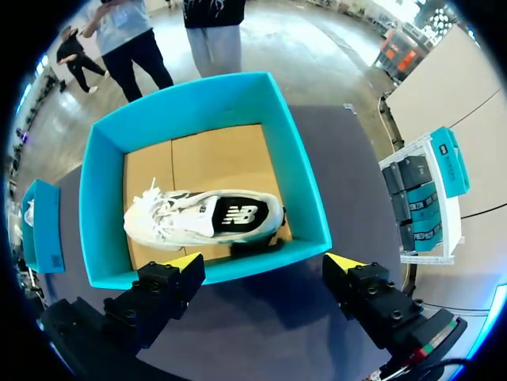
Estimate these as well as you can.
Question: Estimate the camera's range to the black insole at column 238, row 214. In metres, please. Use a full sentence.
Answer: The distance between the lens and the black insole at column 238, row 214 is 0.208 metres.

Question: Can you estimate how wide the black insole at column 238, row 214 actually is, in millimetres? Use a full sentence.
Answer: The real width of the black insole at column 238, row 214 is roughly 44 millimetres.

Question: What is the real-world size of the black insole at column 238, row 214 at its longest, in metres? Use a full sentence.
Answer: Lengthwise, the black insole at column 238, row 214 comes in at around 0.068 metres.

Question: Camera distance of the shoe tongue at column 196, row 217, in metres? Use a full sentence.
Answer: The shoe tongue at column 196, row 217 has a depth from the camera of 0.197 metres.

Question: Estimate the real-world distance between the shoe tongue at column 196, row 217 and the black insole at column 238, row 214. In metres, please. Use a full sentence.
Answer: The distance from the shoe tongue at column 196, row 217 to the black insole at column 238, row 214 is 0.055 metres.

